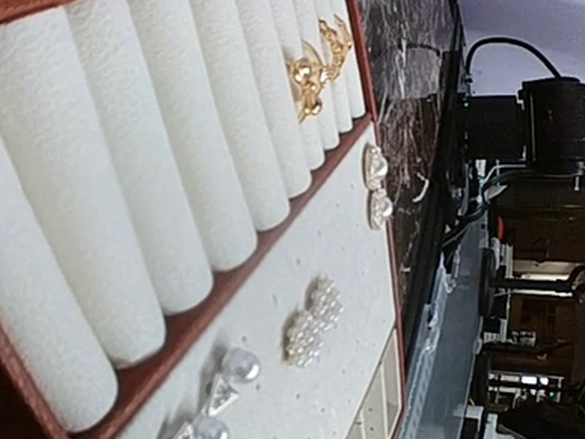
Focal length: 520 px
### In this picture, how far from the camera is the spot at (300, 385)? Report lengths in millimetres. Use a full sentence.
The camera sees the spot at (300, 385) at a depth of 129 mm.

### Distance from camera: which is greater, the spot at (382, 3) or the spot at (578, 62)? Use a full sentence.
As for the spot at (382, 3) and the spot at (578, 62), the farther away is the spot at (578, 62).

### So is the spot at (305, 427) further from the camera than 200 mm, would you say?
No.

### please estimate depth for the spot at (231, 52)
Report lengths in millimetres. Use a full sentence.
The spot at (231, 52) has a depth from the camera of 99 mm.

### From where the camera is, is the spot at (128, 409) the more distant one compared to the spot at (572, 168)?
No.

